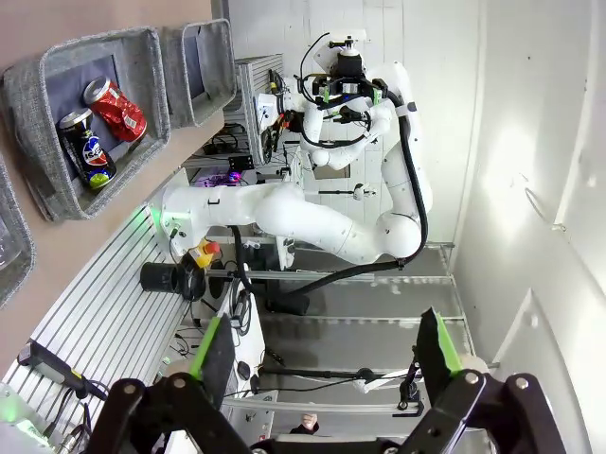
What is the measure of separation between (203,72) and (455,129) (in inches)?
121.86

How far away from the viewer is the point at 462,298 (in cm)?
358.0

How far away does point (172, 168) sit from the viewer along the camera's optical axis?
28.61 inches

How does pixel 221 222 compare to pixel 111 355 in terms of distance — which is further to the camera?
pixel 221 222

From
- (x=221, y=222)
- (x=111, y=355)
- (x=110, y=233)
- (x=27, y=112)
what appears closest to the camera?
(x=27, y=112)

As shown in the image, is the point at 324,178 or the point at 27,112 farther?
the point at 324,178

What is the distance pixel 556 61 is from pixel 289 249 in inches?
91.36

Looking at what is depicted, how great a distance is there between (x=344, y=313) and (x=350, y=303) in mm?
159

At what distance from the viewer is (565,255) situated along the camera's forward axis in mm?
1706

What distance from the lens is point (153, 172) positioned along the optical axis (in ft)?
2.114

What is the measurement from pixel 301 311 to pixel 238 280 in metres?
2.239

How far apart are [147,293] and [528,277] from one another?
2.488 meters

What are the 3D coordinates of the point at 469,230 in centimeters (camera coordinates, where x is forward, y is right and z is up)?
(353.3, 180.1, 2.6)

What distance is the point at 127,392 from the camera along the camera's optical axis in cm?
8.5

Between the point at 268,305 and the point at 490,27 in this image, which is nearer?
the point at 490,27

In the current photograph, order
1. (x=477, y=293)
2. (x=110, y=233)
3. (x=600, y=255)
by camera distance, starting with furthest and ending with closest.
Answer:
(x=477, y=293), (x=600, y=255), (x=110, y=233)

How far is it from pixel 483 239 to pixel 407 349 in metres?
1.321

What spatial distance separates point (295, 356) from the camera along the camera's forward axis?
10.238ft

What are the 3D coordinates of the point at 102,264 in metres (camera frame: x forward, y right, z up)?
(0.675, -0.461, -0.071)

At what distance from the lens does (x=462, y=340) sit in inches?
125.25

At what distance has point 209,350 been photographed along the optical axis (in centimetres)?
11.1

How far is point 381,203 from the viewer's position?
3832 mm

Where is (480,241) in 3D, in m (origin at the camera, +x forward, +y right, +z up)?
(3.190, 1.762, -0.092)
